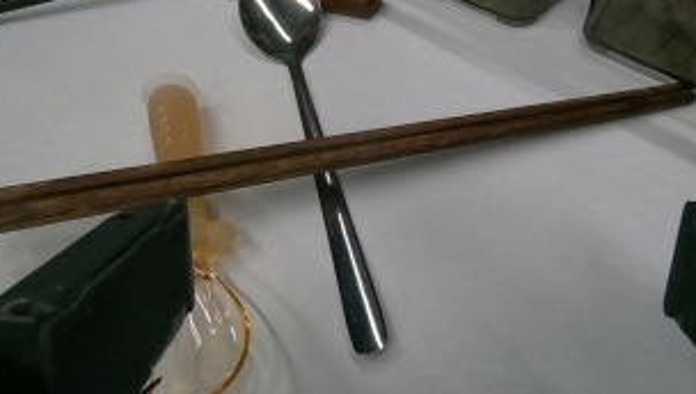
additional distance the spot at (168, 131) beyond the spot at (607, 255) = 39 millimeters.
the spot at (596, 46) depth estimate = 192 millimeters.
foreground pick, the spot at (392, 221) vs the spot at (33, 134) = The spot at (392, 221).
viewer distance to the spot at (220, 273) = 155 millimeters.
